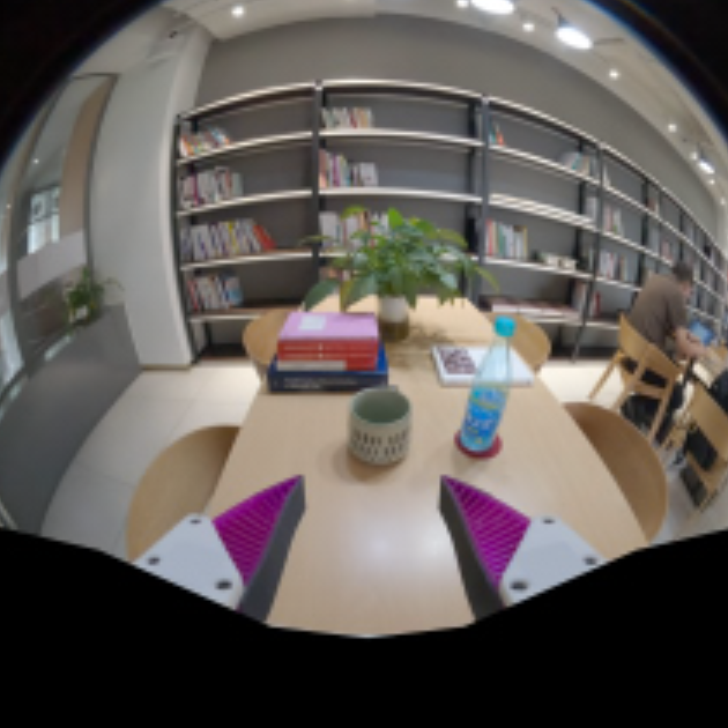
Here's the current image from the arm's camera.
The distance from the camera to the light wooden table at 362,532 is 35.6cm.
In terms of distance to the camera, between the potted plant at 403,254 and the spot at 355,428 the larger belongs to the potted plant at 403,254.
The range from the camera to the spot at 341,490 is 41.9cm.
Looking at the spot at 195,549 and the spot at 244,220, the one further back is the spot at 244,220.
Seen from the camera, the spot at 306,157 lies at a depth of 175.8cm.
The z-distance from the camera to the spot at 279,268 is 220.1cm.
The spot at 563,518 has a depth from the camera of 33.5cm.
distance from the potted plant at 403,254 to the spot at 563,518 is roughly 66.4cm
